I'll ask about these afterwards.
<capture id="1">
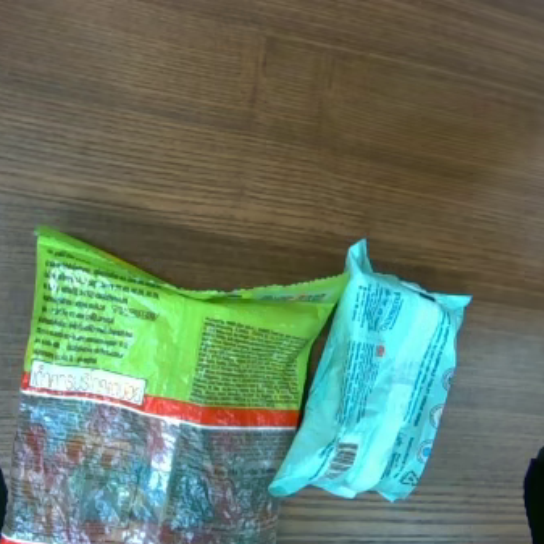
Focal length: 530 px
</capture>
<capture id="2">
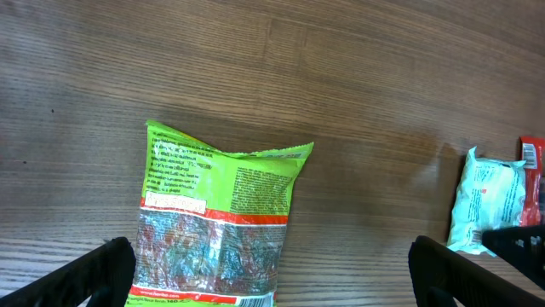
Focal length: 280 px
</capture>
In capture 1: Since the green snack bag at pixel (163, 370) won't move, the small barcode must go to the left in the image to meet it.
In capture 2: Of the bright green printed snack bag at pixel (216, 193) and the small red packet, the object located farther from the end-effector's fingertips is the small red packet.
